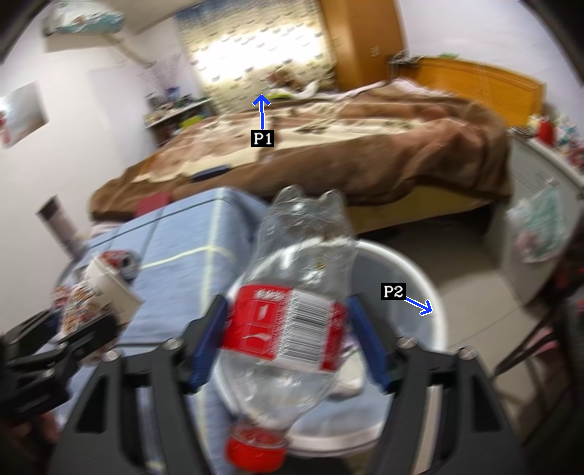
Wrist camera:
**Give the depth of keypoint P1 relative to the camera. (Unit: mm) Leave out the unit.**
2175

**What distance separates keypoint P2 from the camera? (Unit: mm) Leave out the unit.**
179

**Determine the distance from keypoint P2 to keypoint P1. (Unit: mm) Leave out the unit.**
2675

